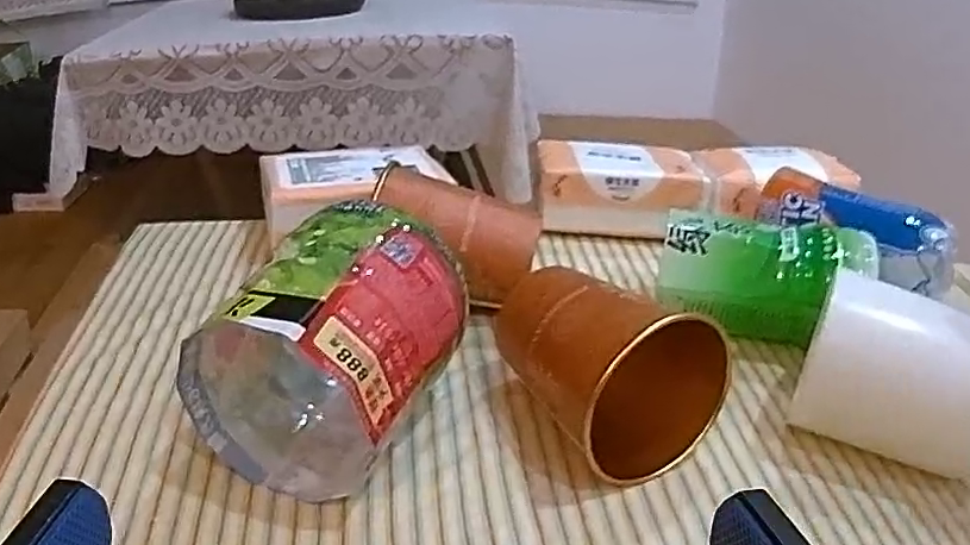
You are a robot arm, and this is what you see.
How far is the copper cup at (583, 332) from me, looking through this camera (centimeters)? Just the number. 26.9
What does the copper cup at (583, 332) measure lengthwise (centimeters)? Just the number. 9.9
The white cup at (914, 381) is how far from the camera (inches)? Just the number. 9.5
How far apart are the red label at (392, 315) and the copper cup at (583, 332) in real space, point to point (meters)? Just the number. 0.072
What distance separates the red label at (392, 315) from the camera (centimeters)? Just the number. 25.9
